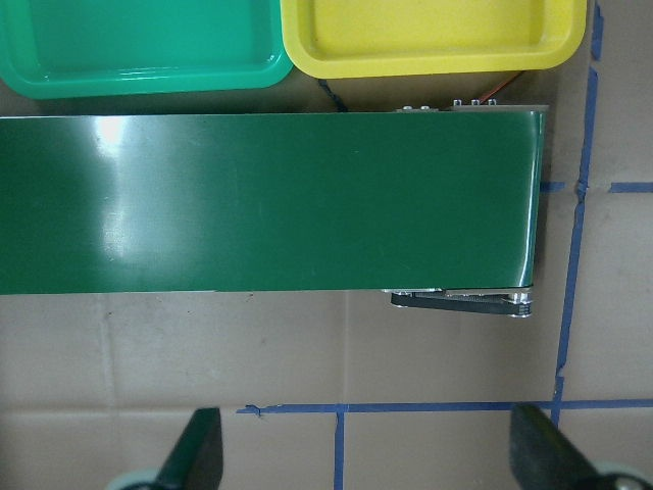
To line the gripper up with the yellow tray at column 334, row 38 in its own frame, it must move 0.220 meters up.
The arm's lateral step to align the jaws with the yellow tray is 0.008 meters to the left.
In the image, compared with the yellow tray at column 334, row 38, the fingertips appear lower.
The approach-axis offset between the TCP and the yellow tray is 0.289 meters.
